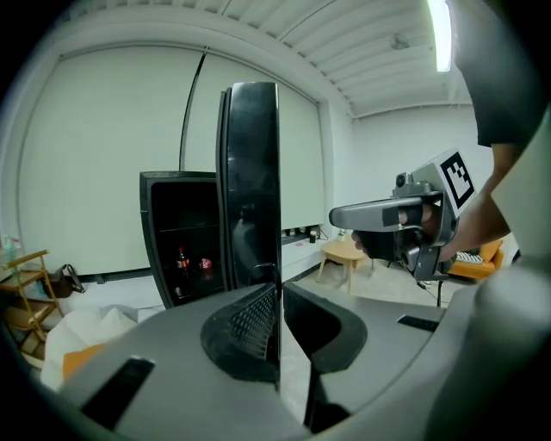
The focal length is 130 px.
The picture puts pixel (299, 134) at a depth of 1.46 meters.
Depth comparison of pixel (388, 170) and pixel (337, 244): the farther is pixel (388, 170).
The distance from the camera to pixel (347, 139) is 1.92 meters.
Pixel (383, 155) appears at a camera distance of 1.87 meters.
